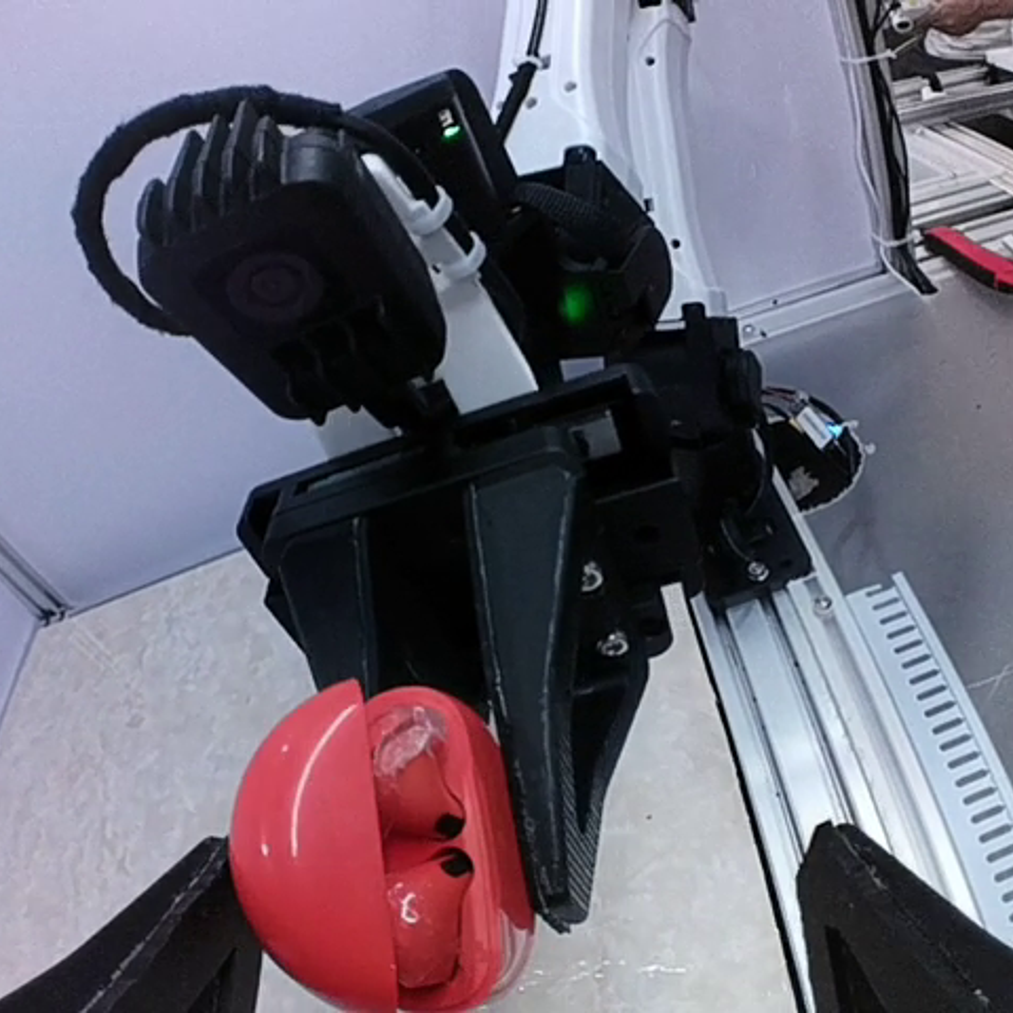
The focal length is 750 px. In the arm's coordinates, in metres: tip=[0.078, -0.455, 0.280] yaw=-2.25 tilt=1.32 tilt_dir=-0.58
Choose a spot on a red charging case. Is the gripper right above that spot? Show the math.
Red charging case: pixel (336, 887)
Going straight down, the gripper lands at: (538, 885)
Gap right in the picture: about -0.017 m
Gap up in the picture: about -0.007 m
Picture right, in the arm's axes = (cos(yaw), sin(yaw)) = (cos(-2.25), sin(-2.25)) = (-0.628, -0.778)
Picture up, in the arm's axes = (-sin(yaw), cos(yaw)) = (0.778, -0.628)
Move = gap right * picture right + gap up * picture up = -0.017 * (-0.628, -0.778) + (-0.007) * (0.778, -0.628) = (0.005, 0.018) m
Target = tip + move = (0.078, -0.455) + (0.005, 0.018) = (0.083, -0.437) m
Distance to move = sqrt(0.005^2 + 0.018^2) = 0.019 m
Lined up (within 0.02 m)? 0.019 < 0.02, so yes
